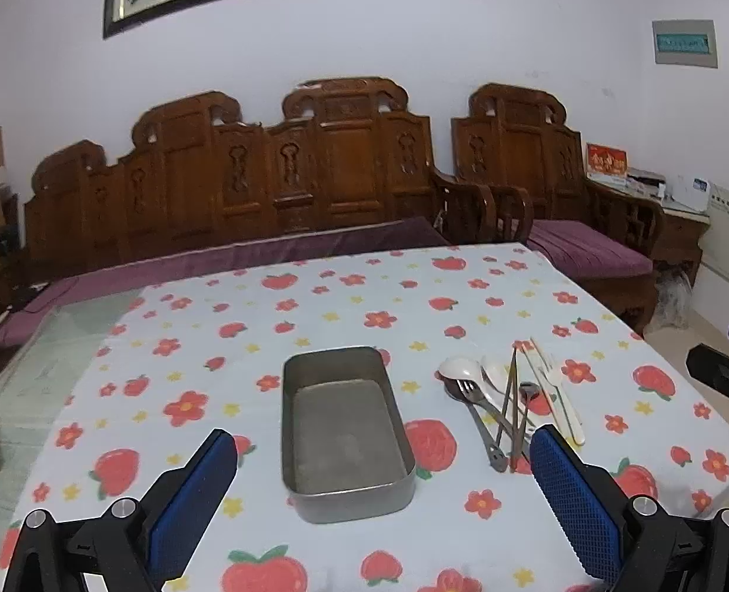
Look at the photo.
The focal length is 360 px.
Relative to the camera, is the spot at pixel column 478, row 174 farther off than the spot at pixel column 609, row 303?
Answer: yes
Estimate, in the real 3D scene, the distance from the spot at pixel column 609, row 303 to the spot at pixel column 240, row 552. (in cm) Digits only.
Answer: 133
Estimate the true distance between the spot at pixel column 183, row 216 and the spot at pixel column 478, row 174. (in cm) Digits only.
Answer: 129
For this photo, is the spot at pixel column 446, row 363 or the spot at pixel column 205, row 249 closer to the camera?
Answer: spot at pixel column 446, row 363
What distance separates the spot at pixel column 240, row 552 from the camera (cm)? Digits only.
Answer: 26
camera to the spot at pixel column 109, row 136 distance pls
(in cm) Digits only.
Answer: 127
